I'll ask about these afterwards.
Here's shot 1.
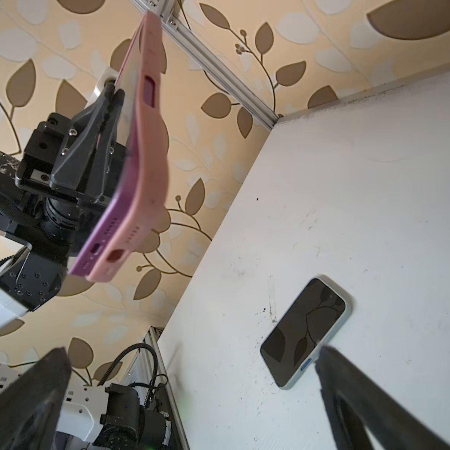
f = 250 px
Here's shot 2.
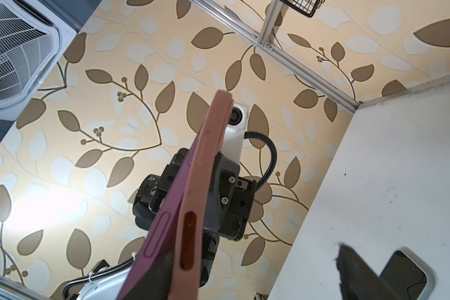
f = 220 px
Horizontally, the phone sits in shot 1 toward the right.
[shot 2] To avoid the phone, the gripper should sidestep left.
